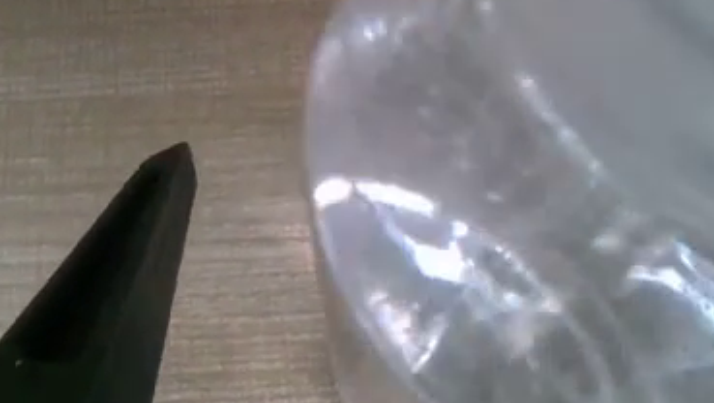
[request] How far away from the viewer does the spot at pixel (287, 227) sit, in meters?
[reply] 0.203 meters
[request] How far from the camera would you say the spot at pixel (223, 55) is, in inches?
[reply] 8.7 inches
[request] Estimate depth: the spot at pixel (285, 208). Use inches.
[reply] 8.1 inches
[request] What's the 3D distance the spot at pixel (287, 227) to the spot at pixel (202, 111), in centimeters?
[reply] 5.0 centimeters
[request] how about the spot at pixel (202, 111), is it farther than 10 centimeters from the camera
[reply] yep
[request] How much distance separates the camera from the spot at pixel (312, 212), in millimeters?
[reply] 205 millimeters
